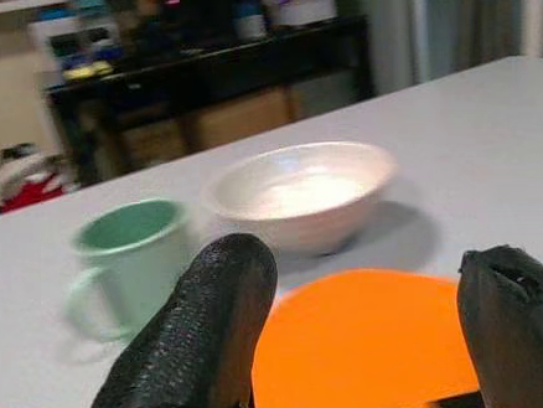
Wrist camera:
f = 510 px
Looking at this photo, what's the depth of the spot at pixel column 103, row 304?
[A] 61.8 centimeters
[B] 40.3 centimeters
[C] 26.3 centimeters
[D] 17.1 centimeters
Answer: [B] 40.3 centimeters
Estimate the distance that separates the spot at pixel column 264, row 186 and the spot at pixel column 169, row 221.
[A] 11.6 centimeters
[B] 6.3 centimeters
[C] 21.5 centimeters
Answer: [A] 11.6 centimeters
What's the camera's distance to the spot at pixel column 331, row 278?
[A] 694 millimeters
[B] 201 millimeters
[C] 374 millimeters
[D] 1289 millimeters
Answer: [C] 374 millimeters
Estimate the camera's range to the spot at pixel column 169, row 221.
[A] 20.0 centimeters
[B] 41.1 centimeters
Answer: [B] 41.1 centimeters
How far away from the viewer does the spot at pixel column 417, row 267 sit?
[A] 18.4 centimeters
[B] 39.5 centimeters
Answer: [B] 39.5 centimeters
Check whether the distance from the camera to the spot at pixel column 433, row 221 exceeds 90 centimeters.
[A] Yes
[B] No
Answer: [B] No
